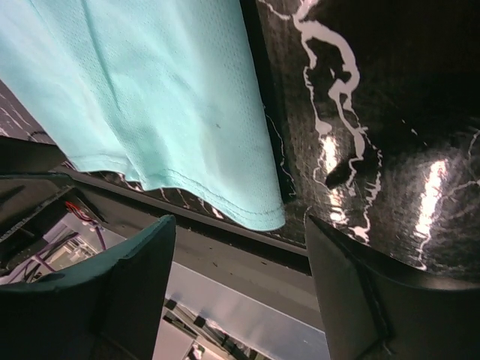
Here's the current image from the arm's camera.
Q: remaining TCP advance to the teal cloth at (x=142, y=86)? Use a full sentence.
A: Projected onto the approach axis, the distance from the fingertips to the teal cloth at (x=142, y=86) comes to 5.5 cm.
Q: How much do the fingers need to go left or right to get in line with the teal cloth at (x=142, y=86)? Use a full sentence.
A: The sideways correction needed to align the end effector with the teal cloth at (x=142, y=86) is 5.0 cm left.
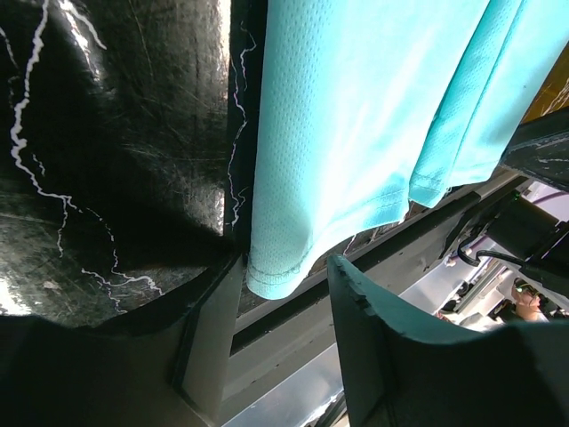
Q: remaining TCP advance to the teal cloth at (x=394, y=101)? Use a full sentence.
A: Projected onto the approach axis, the distance from the fingertips to the teal cloth at (x=394, y=101) comes to 4.6 cm.
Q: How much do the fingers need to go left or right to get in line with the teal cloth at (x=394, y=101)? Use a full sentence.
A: The sideways correction needed to align the end effector with the teal cloth at (x=394, y=101) is 4.6 cm right.
